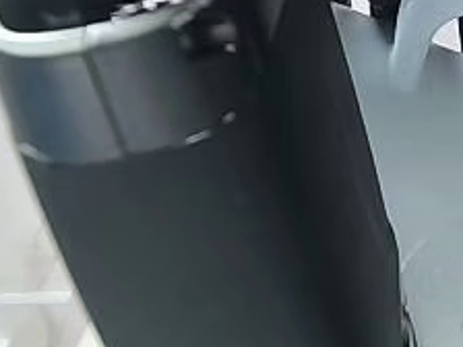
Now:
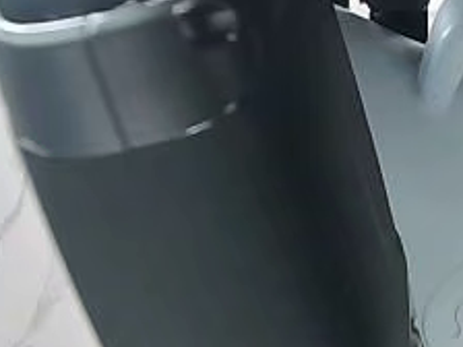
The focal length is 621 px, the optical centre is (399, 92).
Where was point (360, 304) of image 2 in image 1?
on the gripper
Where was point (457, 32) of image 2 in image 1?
moved
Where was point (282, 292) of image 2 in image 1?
on the gripper
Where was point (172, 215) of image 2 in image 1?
on the gripper
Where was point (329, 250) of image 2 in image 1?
on the gripper
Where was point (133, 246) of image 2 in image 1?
on the gripper
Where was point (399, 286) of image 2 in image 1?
on the gripper
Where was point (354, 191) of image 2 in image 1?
on the gripper
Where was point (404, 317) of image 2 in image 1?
on the gripper
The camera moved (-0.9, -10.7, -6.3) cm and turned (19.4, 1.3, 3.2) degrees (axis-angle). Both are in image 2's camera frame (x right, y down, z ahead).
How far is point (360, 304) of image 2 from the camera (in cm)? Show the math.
Match in image 1: it moves with the camera, so can't triangulate
Depth ≈ 7.5 cm
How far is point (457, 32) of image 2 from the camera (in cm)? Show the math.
Match in image 1: it moved, so can't triangulate
Depth ≈ 11.0 cm
